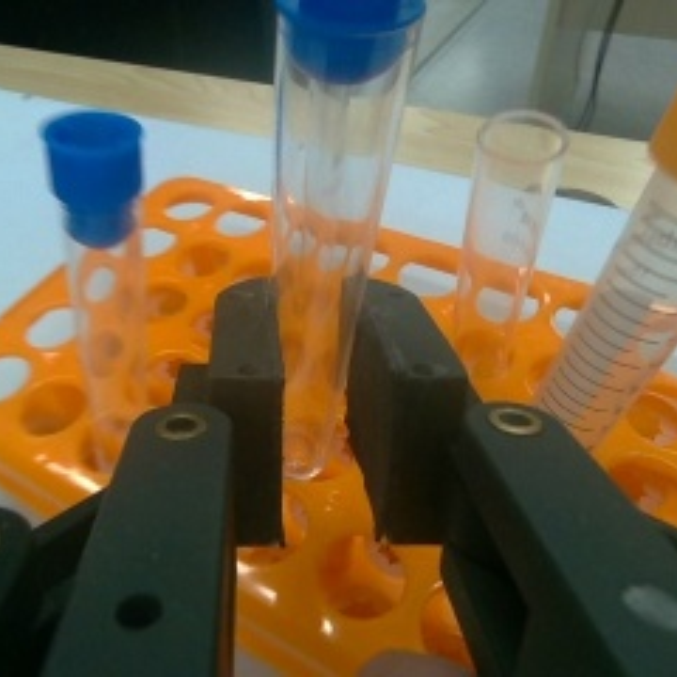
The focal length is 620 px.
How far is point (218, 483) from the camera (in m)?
0.063
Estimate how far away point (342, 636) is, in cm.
11.6
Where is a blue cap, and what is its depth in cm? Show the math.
Position in the image: (91, 139)
Endpoints: (90, 111), (97, 246)
Apparent size = √((97 - 90)² + (246 - 111)²) = 135 px
Actual size ≈ 2.3 cm
Distance from the camera = focal length · actual size / apparent size = 620 · 2.3 / 135 = 10.6 cm
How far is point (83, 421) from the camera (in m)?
0.157
